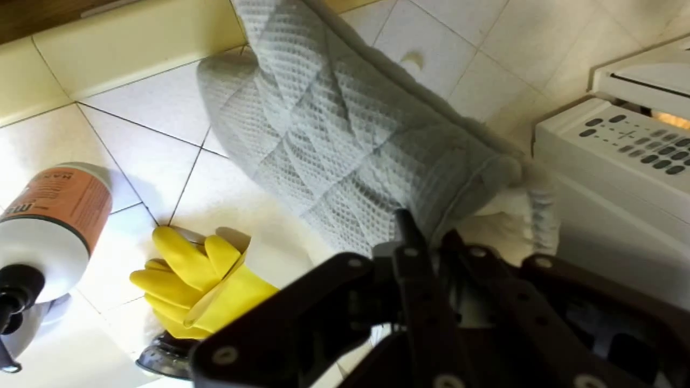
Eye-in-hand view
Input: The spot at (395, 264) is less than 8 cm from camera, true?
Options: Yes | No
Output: No
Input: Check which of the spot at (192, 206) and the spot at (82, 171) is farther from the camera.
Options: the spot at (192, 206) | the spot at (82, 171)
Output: the spot at (192, 206)
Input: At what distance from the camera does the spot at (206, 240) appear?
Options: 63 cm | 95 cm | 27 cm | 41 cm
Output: 41 cm
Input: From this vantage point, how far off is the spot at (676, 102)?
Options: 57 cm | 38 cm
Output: 38 cm
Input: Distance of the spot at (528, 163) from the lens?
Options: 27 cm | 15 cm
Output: 15 cm
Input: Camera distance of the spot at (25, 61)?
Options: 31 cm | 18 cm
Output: 31 cm
